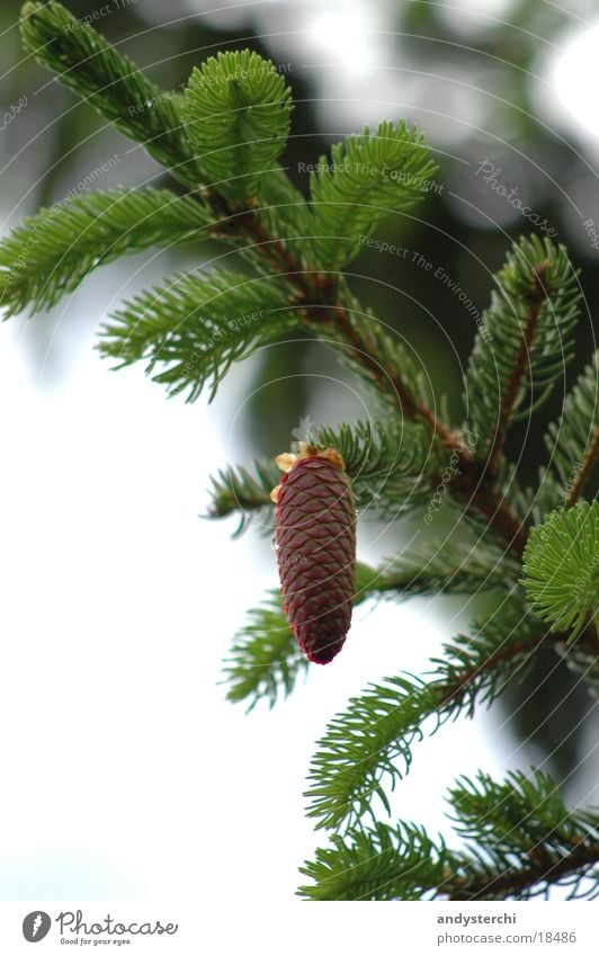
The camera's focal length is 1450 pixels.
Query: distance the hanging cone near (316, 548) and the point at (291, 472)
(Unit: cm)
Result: 3.7 cm
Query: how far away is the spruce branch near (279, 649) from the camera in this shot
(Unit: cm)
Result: 58.5 cm
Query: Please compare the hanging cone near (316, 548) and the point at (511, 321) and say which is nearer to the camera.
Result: The hanging cone near (316, 548)
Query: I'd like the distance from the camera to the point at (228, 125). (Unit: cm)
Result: 48.6 cm
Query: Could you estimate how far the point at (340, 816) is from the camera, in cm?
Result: 47.8 cm
